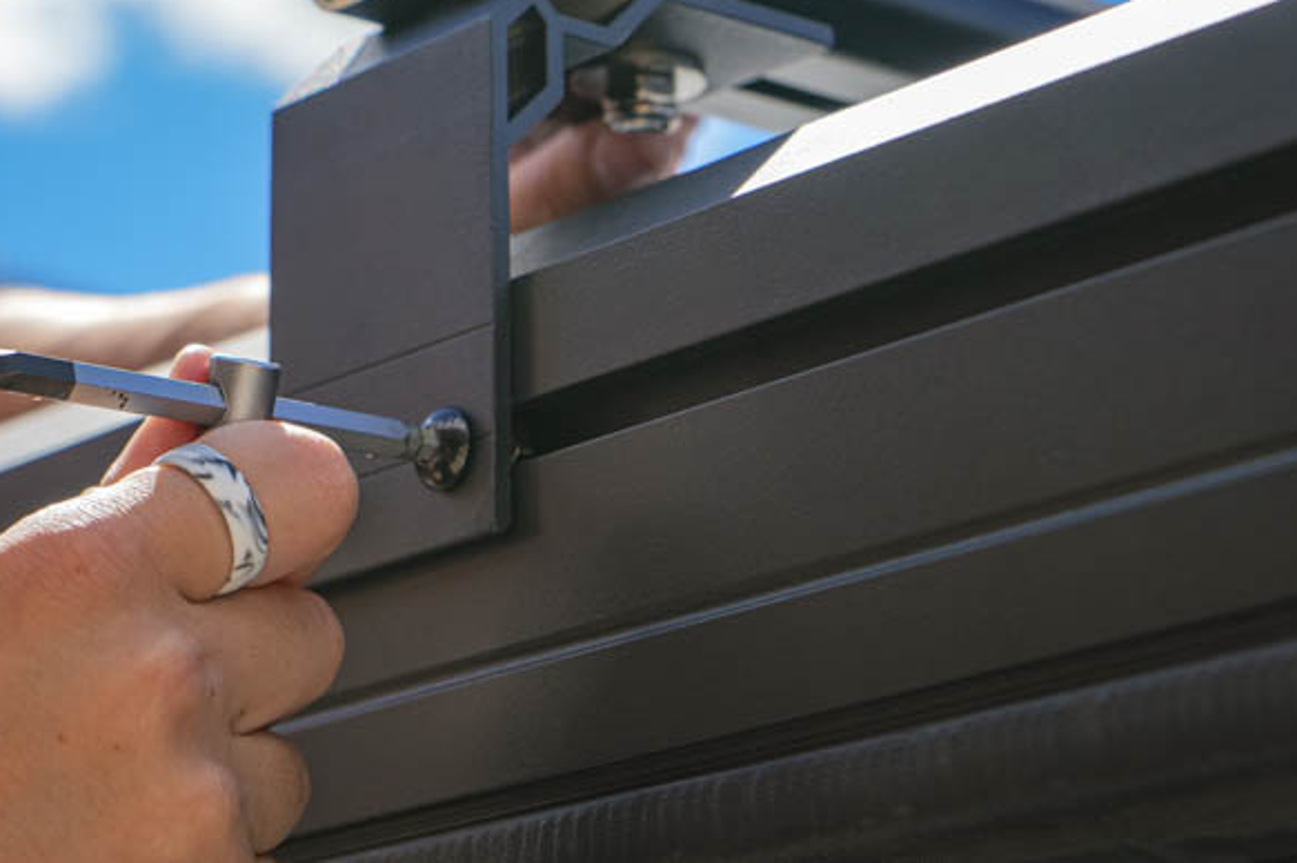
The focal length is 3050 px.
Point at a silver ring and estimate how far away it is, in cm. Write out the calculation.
Pixel: (230, 508)
Edge pixels: (194, 441), (261, 572)
Apparent span = sqrt((261 - 194)**2 + (572 - 441)**2) = 147 px
Actual span ~ 2.1 cm
Depth = focal length * actual span / apparent span = 3050 * 2.1 / 147 = 43.6 cm
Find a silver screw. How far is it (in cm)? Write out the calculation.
Pixel: (641, 87)
Edge pixels: (575, 90), (706, 87)
Apparent span = sqrt((706 - 575)**2 + (90 - 87)**2) = 131 px
Actual span ~ 2.2 cm
Depth = focal length * actual span / apparent span = 3050 * 2.2 / 131 = 51.2 cm
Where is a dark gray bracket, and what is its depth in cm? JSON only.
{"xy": [450, 210], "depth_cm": 45.6}
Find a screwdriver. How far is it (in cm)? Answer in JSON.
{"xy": [228, 405], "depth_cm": 42.3}
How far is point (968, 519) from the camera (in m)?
0.394
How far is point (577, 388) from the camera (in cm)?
43.8
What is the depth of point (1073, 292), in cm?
38.9
